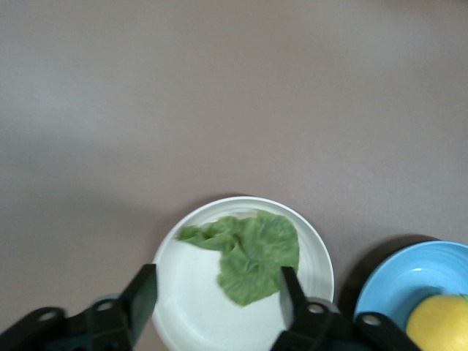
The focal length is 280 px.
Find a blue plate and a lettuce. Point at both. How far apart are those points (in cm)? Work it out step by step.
Blue plate: at (387, 286), depth ≈ 31.4 cm
Lettuce: at (252, 252), depth ≈ 30.2 cm
Difference in the image plane ≈ 15.7 cm
Depth difference = 31.4 − 30.2 = 1.2 cm
Total distance = √(difference in the image plane² + depth difference²) = √(15.7² + 1.2²) = 15.7 cm
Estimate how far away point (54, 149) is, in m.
0.302
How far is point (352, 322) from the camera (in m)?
0.109
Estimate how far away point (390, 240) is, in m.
0.330
